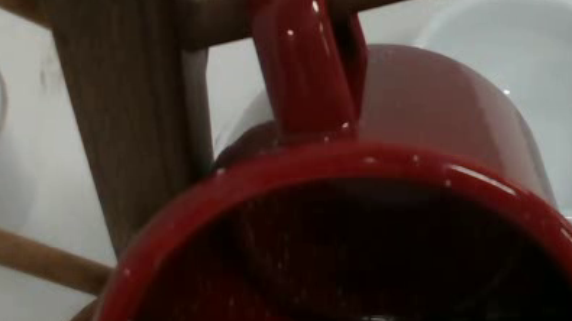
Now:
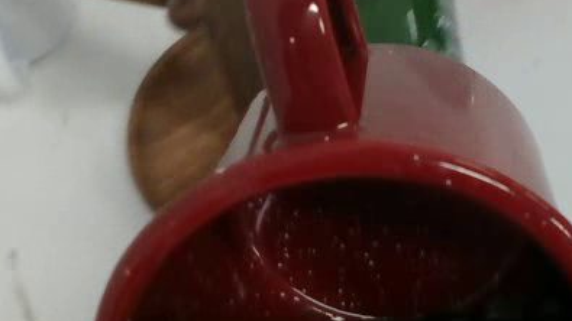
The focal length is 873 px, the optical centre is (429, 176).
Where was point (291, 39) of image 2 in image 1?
moved
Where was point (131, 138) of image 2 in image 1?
out of view
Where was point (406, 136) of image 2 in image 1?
moved
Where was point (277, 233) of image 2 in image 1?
moved
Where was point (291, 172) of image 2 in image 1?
moved
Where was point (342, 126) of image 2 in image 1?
moved
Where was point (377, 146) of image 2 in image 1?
moved
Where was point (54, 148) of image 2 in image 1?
out of view
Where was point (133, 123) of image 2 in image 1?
out of view
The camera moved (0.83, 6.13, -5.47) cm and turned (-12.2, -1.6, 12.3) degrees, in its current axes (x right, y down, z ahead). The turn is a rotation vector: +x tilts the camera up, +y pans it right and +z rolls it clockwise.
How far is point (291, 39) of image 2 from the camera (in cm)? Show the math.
Same point in image 1: it moved, so can't triangulate
Estimated depth: about 13.2 cm
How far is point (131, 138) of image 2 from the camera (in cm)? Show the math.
Same point in image 1: out of view, so can't triangulate
Estimated depth: about 42.7 cm
